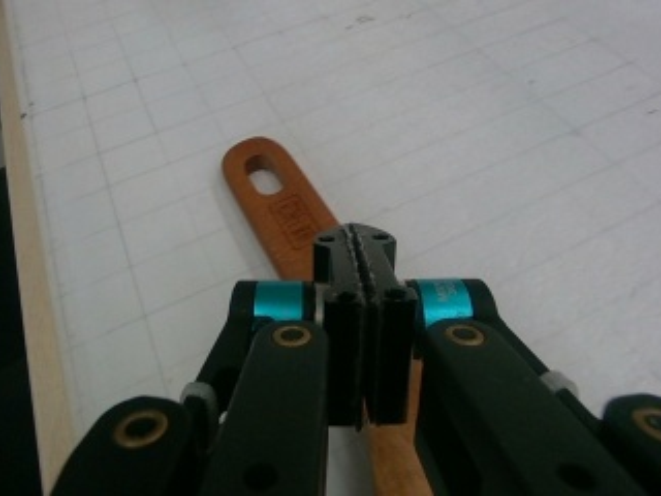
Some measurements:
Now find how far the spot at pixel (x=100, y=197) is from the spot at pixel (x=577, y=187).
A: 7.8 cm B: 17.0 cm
B
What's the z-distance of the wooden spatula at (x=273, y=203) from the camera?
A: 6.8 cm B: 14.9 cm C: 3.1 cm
B
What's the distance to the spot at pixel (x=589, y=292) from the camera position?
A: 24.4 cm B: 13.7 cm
B
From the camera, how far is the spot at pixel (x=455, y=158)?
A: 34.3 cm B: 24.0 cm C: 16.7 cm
C
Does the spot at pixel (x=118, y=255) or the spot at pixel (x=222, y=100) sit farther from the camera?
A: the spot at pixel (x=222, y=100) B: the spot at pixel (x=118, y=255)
A
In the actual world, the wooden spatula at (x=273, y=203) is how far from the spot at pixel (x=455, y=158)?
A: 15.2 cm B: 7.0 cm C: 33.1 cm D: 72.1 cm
B
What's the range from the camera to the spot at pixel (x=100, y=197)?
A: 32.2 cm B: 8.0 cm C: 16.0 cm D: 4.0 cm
C
